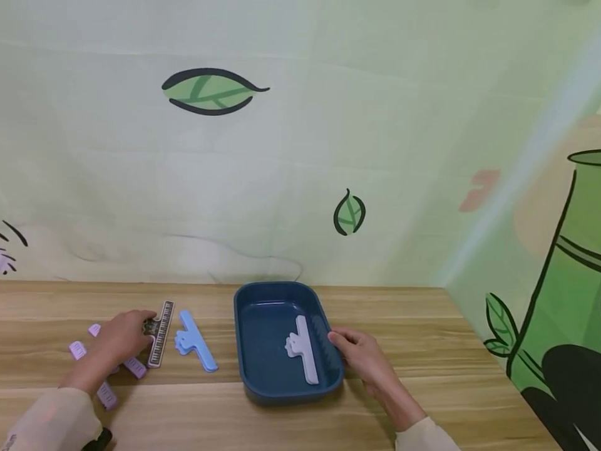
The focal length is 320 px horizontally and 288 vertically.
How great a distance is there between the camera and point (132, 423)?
0.442 m

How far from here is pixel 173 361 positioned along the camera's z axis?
541 mm

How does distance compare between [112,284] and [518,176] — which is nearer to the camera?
[518,176]

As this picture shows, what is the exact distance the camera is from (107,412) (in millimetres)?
448

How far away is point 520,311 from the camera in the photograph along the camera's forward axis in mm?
625

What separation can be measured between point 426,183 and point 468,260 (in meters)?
0.249

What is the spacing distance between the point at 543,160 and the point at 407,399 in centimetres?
46.8

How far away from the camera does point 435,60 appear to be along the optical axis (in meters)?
0.459

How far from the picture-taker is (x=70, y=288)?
24.94 inches

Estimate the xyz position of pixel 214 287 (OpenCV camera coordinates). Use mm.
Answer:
(-191, 153, 702)

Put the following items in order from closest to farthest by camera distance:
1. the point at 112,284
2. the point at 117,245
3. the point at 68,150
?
1. the point at 68,150
2. the point at 117,245
3. the point at 112,284

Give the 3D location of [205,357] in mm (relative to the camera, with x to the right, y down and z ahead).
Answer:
(-164, 254, 547)

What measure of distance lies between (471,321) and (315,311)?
13.76 inches

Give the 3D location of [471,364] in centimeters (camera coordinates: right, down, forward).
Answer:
(32.1, 29.3, 64.3)

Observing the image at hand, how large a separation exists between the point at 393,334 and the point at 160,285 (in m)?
0.500

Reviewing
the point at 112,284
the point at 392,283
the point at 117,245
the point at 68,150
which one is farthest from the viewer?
the point at 392,283

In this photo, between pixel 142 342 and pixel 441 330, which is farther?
pixel 441 330

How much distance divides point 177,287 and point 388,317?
46.4cm

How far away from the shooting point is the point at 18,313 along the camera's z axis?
56.4 centimetres

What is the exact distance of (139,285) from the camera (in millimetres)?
669

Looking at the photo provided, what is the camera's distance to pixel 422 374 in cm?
60.3

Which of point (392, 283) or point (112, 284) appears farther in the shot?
point (392, 283)

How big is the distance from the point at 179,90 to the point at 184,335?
1.463 feet
